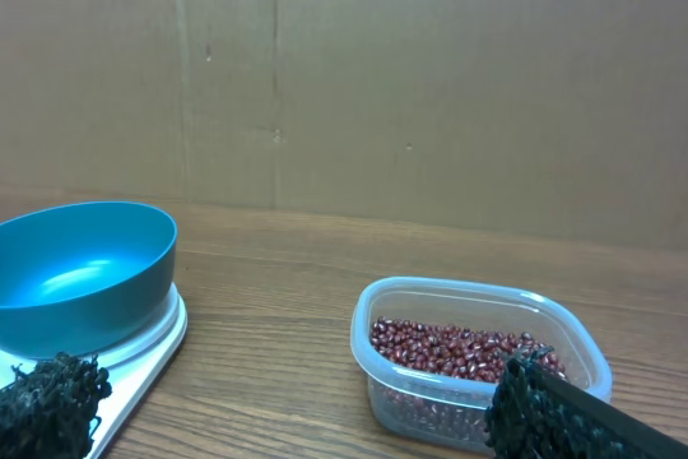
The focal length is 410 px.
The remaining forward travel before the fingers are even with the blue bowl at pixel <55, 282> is 24.7 cm.
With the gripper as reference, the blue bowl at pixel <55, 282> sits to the left.
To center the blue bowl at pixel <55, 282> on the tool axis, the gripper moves 22.4 cm left and 13.0 cm down.
